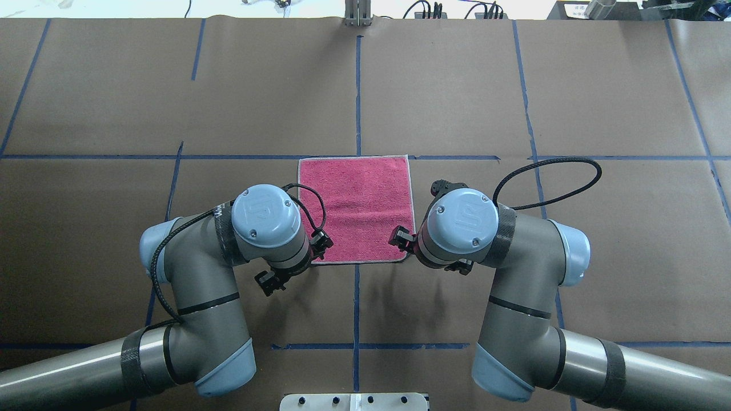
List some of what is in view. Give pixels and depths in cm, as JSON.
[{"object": "aluminium frame post", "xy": [357, 12], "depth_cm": 98.9}, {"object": "black tray under cup", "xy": [562, 10], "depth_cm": 110.1}, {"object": "silver metal cup", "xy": [597, 9], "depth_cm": 108.1}]
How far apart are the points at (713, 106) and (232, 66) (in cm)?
115.5
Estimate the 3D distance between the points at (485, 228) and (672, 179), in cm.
70.3
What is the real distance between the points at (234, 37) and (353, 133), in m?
0.42
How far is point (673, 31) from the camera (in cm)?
103.1
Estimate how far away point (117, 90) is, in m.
0.95
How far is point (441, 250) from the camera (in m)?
0.52
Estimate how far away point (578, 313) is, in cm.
78.6
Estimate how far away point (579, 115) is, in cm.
93.9
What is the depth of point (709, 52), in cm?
101.7
